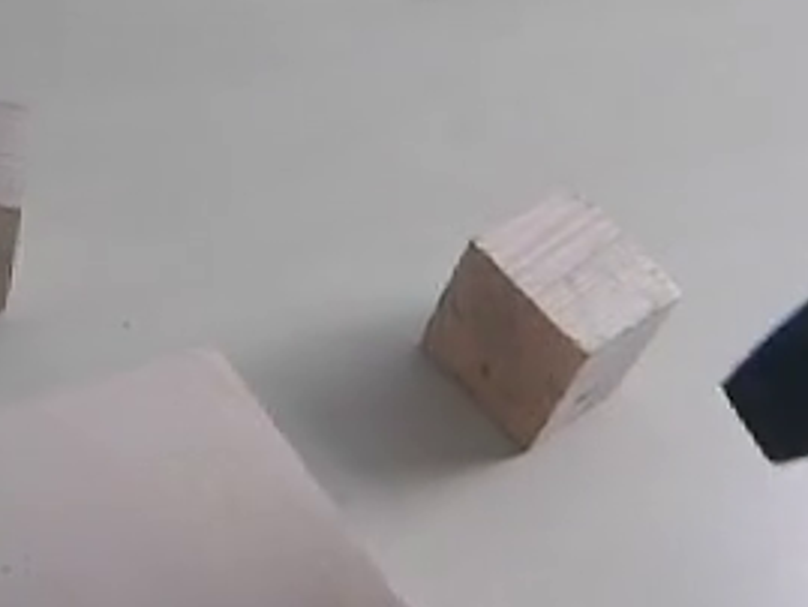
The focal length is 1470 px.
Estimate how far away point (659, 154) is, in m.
0.572
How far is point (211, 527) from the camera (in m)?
0.296
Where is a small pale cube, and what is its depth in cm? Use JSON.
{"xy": [554, 298], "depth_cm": 42.5}
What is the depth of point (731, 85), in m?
0.620
